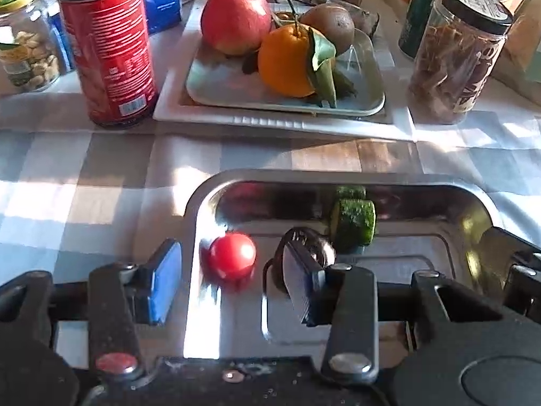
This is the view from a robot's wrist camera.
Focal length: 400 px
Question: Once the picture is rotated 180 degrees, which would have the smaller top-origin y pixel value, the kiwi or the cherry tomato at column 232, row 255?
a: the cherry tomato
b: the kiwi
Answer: a

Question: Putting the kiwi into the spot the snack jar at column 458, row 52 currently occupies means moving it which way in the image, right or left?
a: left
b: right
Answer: b

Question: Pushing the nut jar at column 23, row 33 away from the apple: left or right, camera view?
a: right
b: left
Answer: b

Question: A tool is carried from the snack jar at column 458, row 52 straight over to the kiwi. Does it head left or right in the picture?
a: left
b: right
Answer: a

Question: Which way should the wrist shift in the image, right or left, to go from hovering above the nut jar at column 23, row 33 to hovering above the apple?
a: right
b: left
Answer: a

